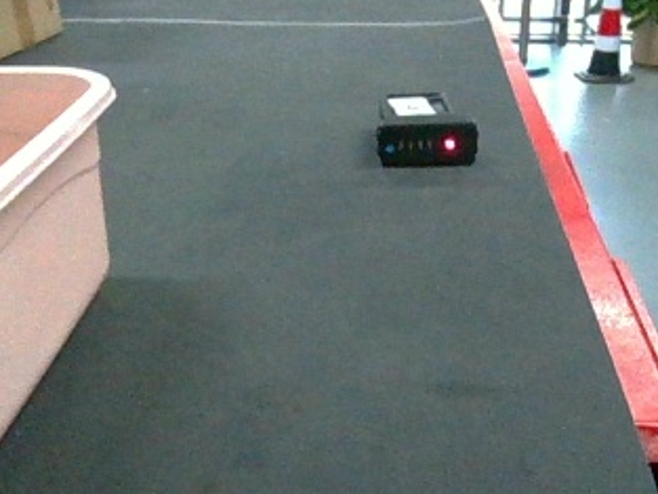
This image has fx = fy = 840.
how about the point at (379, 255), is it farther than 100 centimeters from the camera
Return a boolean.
False

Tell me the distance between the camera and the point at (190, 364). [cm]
53.1 centimeters.

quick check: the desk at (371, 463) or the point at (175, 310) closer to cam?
The desk at (371, 463).

